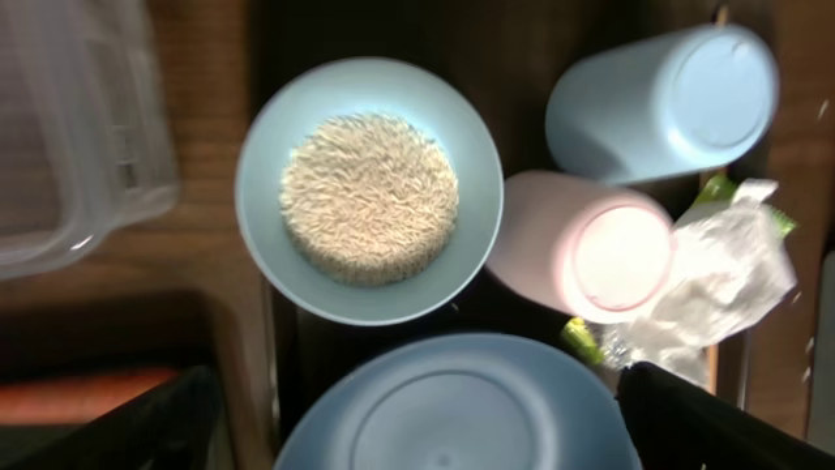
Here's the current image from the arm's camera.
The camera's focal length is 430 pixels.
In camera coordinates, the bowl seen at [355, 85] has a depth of 20 cm.
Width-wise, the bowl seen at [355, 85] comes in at 12 cm.
